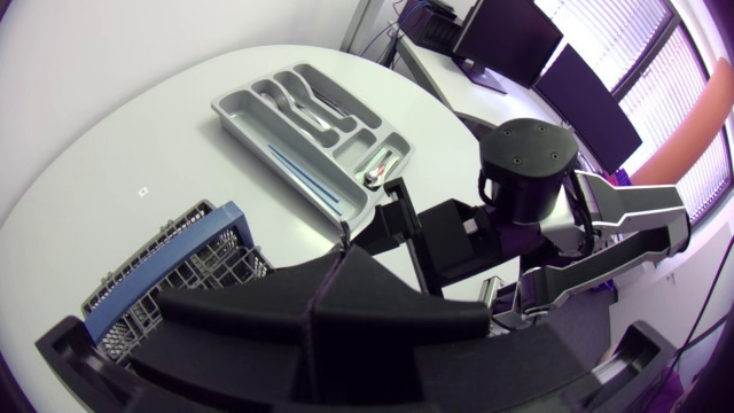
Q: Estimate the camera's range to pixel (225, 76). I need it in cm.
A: That's 67.2 centimeters.
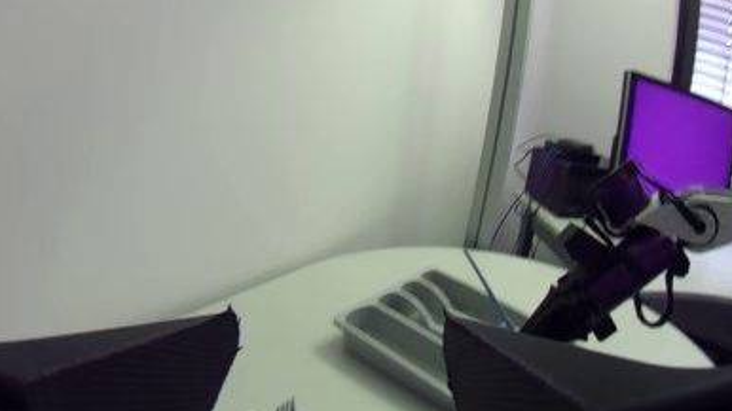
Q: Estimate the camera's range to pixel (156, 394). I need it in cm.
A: That's 6.6 centimeters.
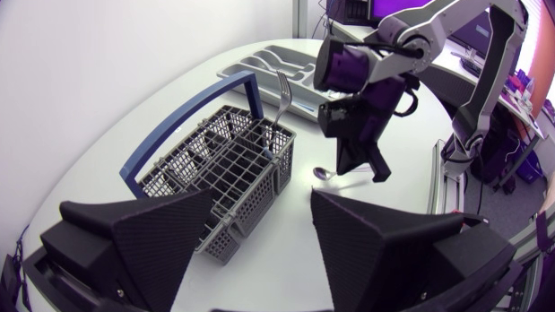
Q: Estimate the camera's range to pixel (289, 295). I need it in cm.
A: That's 25.8 centimeters.
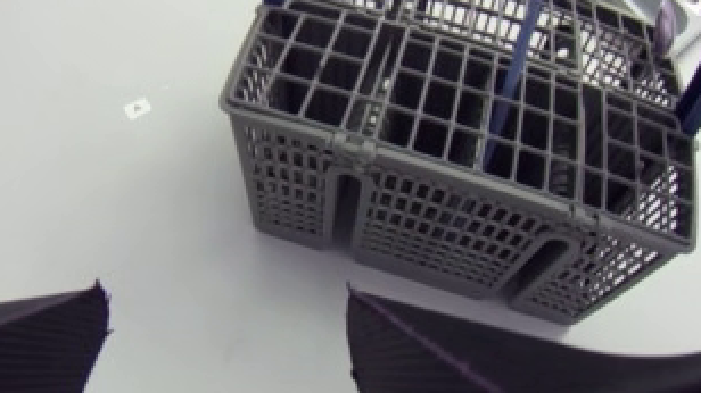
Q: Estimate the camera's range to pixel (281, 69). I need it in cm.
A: That's 22.4 centimeters.
